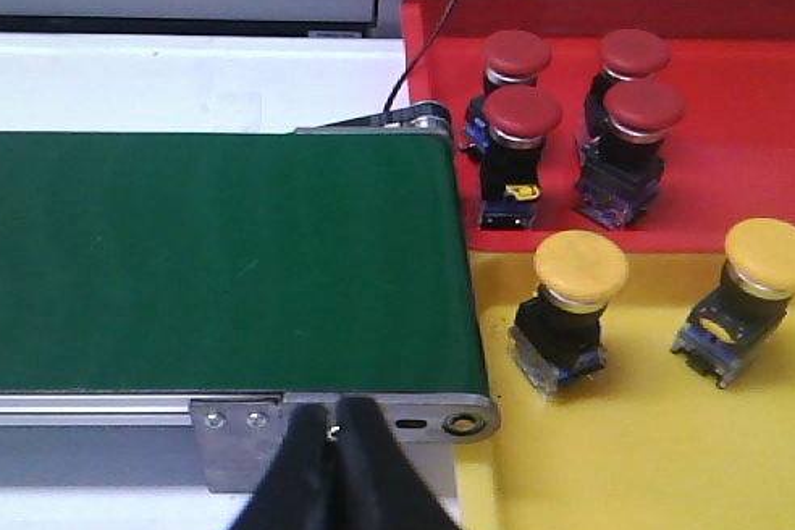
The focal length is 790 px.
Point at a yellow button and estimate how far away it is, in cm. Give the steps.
Location: (579, 264)
Opposite edges: (535, 268), (627, 268)
Size in the image = 627 - 535 = 92 px
Physical size ~ 3.6 cm
Depth = focal length * physical size / size in the image = 790 * 3.6 / 92 = 30.9 cm
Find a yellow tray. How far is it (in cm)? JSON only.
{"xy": [671, 511], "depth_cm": 33.1}
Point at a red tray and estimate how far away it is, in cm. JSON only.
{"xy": [761, 67], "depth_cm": 54.9}
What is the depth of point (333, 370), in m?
0.298
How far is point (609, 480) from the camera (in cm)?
34.1
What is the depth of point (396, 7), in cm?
56.6
